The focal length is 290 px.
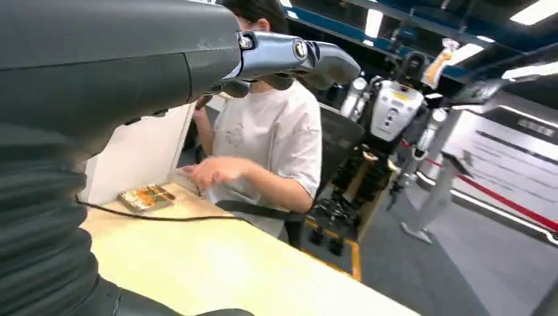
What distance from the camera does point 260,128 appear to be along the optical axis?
727 mm

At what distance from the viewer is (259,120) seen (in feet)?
2.393

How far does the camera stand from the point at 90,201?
1.465 ft
